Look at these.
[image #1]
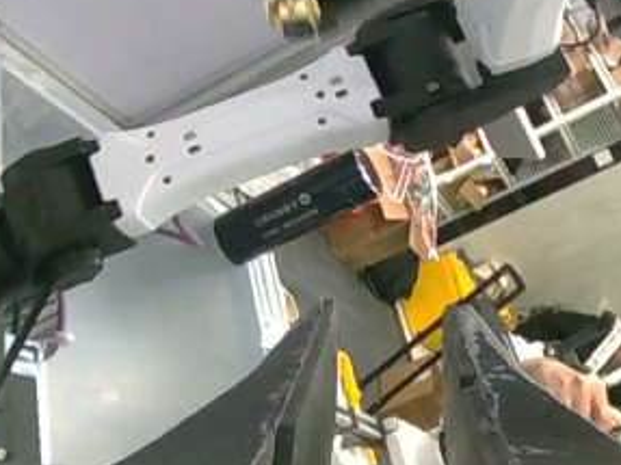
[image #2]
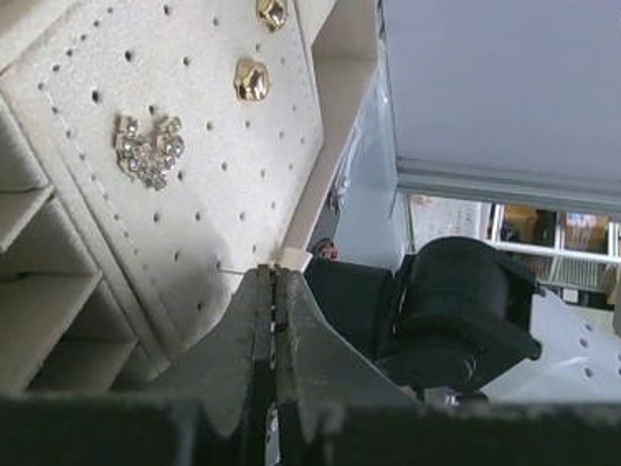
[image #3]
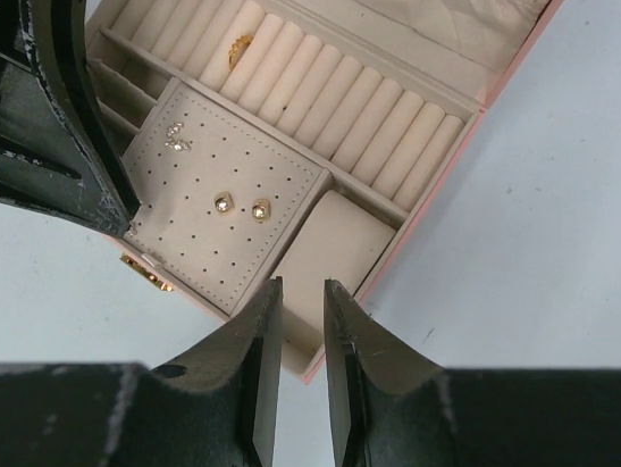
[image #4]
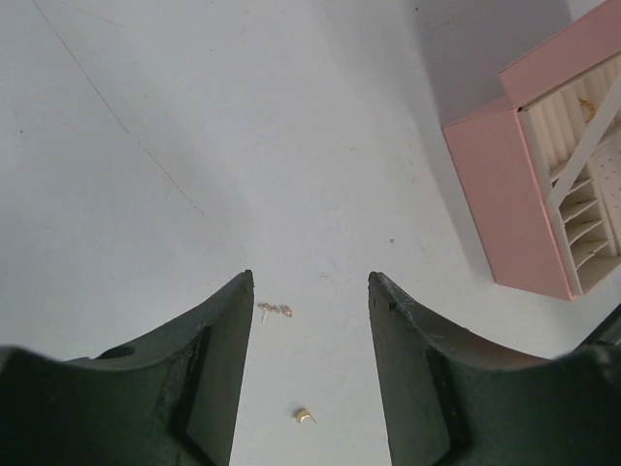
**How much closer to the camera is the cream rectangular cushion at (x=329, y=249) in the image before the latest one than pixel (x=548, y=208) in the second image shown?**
1.7 feet

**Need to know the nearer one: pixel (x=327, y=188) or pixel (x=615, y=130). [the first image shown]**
pixel (x=327, y=188)

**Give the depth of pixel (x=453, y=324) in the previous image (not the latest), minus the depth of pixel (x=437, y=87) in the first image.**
-0.9 feet

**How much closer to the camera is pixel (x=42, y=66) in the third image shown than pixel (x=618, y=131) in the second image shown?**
1.6 feet

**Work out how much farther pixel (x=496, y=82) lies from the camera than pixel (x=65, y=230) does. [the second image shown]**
approximately 1.8 feet

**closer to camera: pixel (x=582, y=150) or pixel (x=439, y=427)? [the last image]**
pixel (x=439, y=427)

